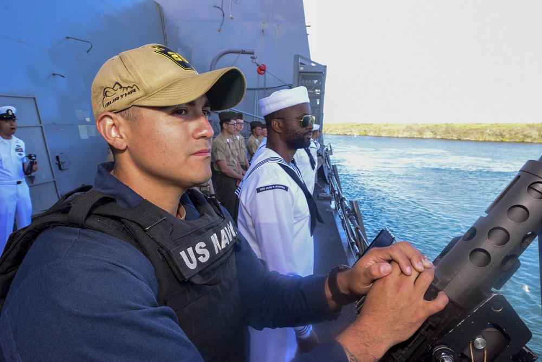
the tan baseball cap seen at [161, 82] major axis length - 11.7 in
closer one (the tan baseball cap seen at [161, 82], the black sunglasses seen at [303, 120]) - The tan baseball cap
